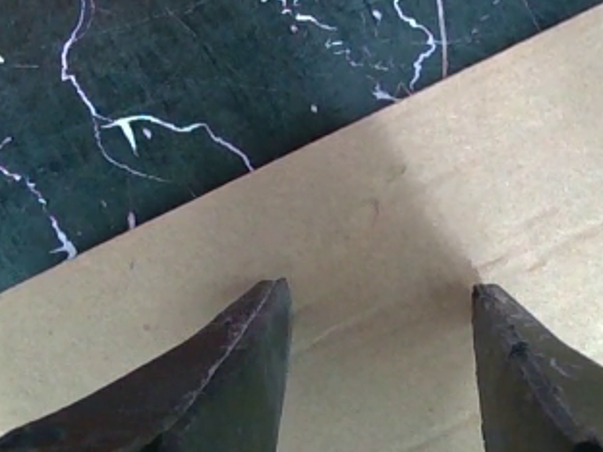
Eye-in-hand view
does the surface at (x=194, y=205) exceed 40 centimetres in distance from the camera
A: Yes
B: No
=> B
does the surface at (x=528, y=277) sit closer to the lens than the surface at (x=167, y=427) does
A: No
B: Yes
=> A
From where this photo was taken, how far away is the surface at (x=120, y=29)?
A: 34.2 centimetres
B: 7.0 centimetres
C: 11.8 centimetres
D: 20.1 centimetres
=> D
